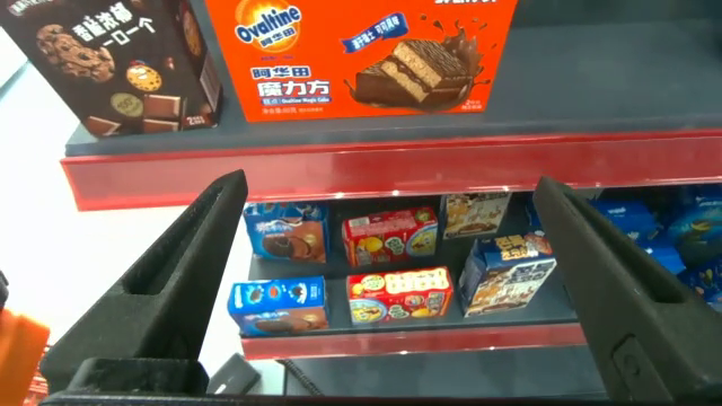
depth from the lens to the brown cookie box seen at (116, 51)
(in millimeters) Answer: About 192 millimeters.
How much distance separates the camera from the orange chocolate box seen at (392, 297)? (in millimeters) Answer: It's roughly 495 millimeters from the lens.
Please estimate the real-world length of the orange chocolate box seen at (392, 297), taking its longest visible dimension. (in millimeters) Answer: Approximately 140 millimeters.
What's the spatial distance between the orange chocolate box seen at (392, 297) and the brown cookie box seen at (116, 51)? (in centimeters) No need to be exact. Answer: Best guess: 40 centimeters.
